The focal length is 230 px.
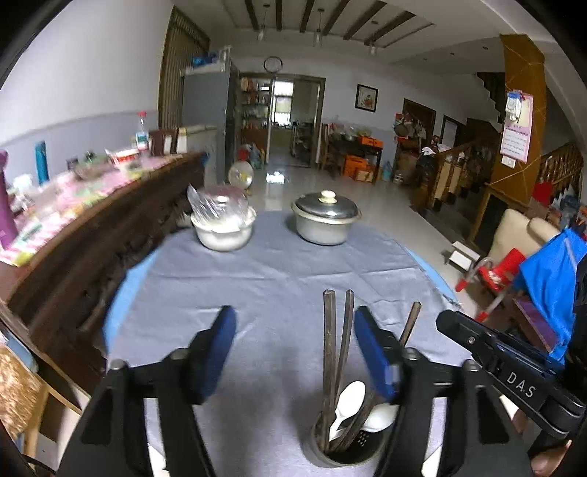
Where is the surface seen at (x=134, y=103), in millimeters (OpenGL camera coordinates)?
(-1473, 1378, -1349)

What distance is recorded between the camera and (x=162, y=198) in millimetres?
614

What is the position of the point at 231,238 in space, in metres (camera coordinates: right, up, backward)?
(-0.162, 0.036, -0.578)

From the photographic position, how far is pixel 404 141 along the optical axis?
426.5cm

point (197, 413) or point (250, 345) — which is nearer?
point (197, 413)

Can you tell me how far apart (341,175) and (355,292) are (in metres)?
4.26

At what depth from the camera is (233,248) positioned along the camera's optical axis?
60.2cm

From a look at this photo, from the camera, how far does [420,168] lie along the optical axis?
9.045 feet

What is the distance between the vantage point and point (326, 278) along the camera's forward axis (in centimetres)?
55.0

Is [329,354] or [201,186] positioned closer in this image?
[329,354]

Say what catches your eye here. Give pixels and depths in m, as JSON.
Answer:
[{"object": "chopsticks", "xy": [332, 348], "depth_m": 0.187}]

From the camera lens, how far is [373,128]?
4149 millimetres

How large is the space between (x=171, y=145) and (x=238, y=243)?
1.06 metres

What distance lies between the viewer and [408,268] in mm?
620

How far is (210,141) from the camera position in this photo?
2134 mm

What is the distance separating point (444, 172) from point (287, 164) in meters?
3.17

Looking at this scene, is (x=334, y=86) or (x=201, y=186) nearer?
(x=201, y=186)

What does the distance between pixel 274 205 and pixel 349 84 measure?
11.227 ft
